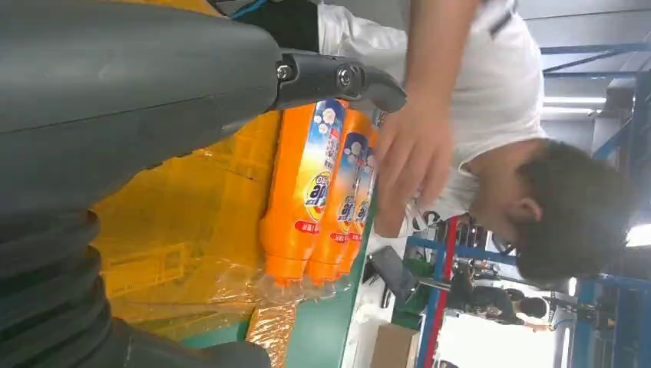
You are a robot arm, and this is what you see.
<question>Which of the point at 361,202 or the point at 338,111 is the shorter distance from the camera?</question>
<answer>the point at 338,111</answer>
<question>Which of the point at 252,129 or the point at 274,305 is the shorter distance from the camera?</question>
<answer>the point at 252,129</answer>
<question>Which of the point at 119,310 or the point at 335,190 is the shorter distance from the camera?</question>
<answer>the point at 119,310</answer>
